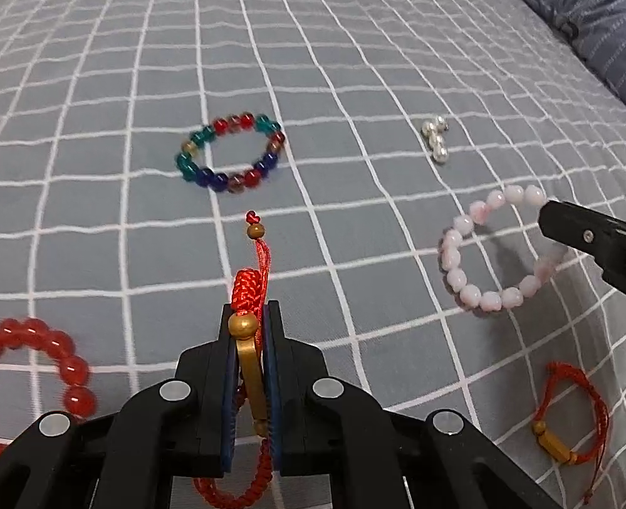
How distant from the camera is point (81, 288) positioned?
6.14 inches

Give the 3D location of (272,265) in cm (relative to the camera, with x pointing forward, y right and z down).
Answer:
(18.3, -1.9, 0.5)

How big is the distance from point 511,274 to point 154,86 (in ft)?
0.883

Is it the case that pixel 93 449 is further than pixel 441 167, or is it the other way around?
pixel 441 167

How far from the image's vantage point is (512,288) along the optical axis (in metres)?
0.200

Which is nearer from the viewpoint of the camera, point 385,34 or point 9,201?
point 9,201

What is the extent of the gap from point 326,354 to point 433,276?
0.240ft

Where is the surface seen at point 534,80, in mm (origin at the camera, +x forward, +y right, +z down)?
(386, 286, -203)

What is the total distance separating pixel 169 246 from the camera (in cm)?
17.8

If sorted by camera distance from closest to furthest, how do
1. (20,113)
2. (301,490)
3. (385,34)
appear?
(301,490), (20,113), (385,34)

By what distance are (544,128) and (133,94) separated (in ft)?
1.208

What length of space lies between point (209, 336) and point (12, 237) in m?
0.119

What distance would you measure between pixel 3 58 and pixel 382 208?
0.352 m

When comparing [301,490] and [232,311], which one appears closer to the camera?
[232,311]

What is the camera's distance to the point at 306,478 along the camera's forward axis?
0.142m

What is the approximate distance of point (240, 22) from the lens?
312mm

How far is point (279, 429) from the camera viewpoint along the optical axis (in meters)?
0.070

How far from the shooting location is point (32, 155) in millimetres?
185

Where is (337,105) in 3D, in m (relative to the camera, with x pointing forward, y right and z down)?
(0.263, 0.020, -0.106)

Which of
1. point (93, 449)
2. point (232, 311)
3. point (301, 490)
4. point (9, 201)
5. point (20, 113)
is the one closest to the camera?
point (93, 449)

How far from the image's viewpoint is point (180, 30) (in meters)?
0.286

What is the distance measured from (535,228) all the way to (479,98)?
0.147m

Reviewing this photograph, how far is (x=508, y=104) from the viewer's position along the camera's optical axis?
12.87 inches
